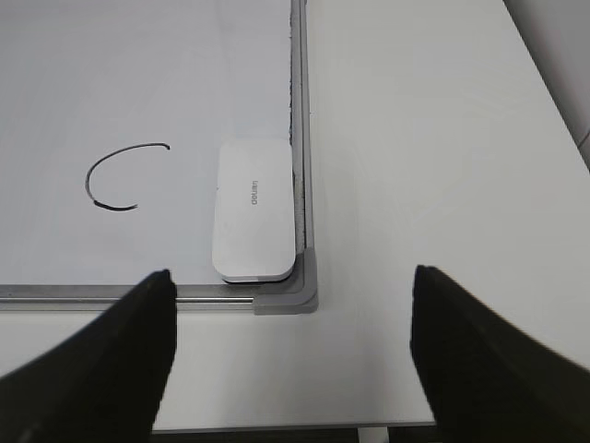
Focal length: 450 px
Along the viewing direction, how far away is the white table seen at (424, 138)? Its depth is about 0.426 m.
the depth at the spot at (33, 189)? Around 0.384 m.
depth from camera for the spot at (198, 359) Roughly 0.307 m from the viewpoint.
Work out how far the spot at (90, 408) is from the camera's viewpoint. 0.073 m, roughly.
